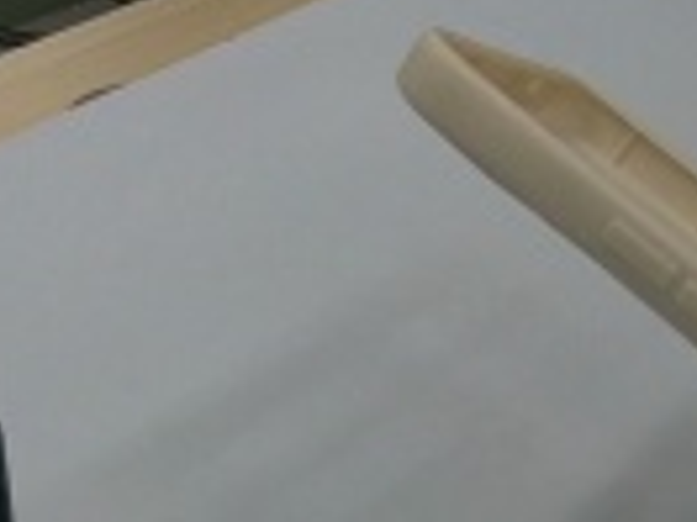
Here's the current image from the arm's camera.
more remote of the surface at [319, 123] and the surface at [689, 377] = The surface at [319, 123].
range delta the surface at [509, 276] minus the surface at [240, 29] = -20 centimetres.
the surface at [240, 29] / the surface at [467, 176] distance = 19 centimetres.
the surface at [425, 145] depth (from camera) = 44 centimetres.
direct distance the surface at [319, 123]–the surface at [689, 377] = 19 centimetres.
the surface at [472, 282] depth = 37 centimetres.
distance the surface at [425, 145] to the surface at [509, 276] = 9 centimetres.
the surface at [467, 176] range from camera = 42 centimetres.
